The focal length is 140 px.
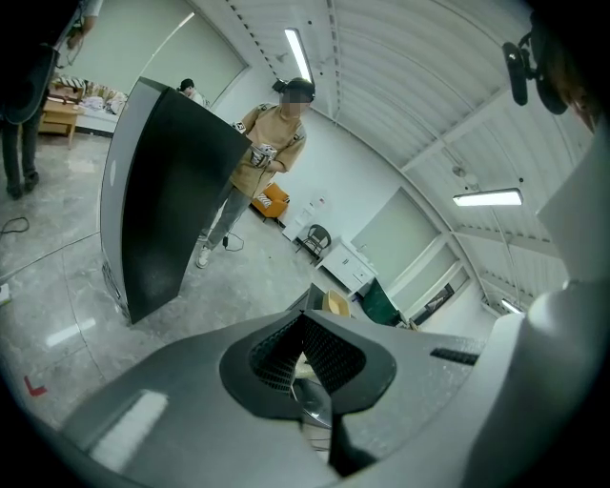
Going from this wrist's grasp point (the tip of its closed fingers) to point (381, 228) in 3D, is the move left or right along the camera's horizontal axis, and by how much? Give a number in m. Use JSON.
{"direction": "right", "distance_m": 1.789}

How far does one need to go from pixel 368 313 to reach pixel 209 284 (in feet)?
9.930

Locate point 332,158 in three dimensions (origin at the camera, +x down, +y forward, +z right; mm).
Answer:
(-1844, 2950, 654)

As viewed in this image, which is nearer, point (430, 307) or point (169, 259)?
point (169, 259)

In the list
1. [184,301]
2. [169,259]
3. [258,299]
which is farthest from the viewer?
[258,299]

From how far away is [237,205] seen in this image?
41.99 inches

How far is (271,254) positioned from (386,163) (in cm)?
310.7

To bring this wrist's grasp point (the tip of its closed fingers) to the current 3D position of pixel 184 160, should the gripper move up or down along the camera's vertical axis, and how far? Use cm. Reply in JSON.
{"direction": "up", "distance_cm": 27.4}

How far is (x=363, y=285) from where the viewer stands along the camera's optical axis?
110.46 inches

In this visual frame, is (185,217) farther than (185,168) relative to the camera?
Yes

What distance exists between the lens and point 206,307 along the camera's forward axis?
0.894m

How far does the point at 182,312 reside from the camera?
0.733 meters

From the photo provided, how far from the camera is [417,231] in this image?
2888 mm

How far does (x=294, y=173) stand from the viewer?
3.164m

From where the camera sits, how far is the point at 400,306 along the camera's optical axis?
322.1 centimetres

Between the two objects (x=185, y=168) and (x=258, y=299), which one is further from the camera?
(x=258, y=299)

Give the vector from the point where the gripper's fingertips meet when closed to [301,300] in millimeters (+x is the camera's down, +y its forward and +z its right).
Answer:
(209, 488, -14)

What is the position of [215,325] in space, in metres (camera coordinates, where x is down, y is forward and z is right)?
(0.604, 0.842, -0.618)

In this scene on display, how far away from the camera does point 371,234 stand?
3.114 metres

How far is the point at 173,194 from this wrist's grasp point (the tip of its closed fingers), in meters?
0.505

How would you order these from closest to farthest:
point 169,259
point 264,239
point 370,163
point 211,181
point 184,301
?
point 211,181 → point 169,259 → point 184,301 → point 264,239 → point 370,163

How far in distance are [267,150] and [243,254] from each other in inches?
49.88

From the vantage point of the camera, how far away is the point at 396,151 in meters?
2.384

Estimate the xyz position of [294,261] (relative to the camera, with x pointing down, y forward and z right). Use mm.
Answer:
(375, 2529, -161)

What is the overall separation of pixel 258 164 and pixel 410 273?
3815 millimetres

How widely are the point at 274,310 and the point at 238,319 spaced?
415 mm

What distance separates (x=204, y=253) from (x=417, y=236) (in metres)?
4.043
